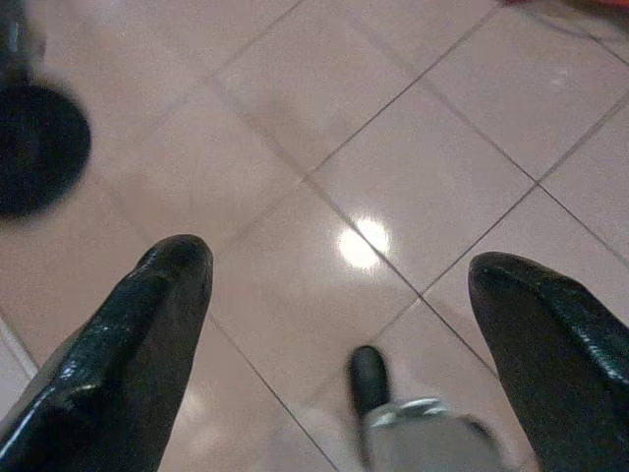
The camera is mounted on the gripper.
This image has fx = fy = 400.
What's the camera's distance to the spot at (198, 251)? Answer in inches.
About 3.6 in
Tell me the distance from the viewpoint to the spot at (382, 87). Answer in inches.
About 30.5 in
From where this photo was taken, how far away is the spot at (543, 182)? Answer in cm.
About 71.0 cm
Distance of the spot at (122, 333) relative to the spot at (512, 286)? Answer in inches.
About 2.9 in
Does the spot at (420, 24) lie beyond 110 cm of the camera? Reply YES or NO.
NO
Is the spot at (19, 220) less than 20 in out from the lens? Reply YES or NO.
NO
